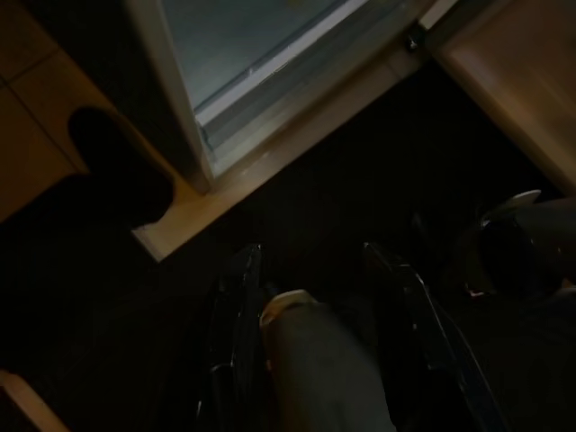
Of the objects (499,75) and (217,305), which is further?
(499,75)

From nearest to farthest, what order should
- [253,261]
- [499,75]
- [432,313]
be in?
[432,313], [253,261], [499,75]

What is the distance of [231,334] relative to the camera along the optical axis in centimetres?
7.3

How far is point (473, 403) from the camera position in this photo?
2.42 inches

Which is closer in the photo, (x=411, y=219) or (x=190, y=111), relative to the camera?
(x=190, y=111)

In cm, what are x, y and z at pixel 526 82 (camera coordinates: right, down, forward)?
(37.3, -21.0, 57.9)

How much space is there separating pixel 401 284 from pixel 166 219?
63.2cm

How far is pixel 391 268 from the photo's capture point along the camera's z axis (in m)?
0.091

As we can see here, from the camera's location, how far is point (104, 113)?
0.663 m

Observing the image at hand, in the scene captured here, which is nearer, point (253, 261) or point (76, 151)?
point (253, 261)

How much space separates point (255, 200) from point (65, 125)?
1.190ft

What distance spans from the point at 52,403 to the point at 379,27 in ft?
2.789

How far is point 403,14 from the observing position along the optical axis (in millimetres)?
630

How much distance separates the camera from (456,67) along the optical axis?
25.52 inches

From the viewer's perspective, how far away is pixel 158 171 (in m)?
0.665

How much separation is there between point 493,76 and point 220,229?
1.774ft

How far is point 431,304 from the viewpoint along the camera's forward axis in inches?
3.09

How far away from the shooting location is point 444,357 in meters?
0.068

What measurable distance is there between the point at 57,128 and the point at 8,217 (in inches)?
6.89

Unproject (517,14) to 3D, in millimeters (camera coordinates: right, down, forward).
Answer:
(321, -283, 517)

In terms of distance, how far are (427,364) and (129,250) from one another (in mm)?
663

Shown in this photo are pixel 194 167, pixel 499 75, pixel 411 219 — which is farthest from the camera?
pixel 411 219

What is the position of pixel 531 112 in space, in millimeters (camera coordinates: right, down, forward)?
(400, -171, 608)
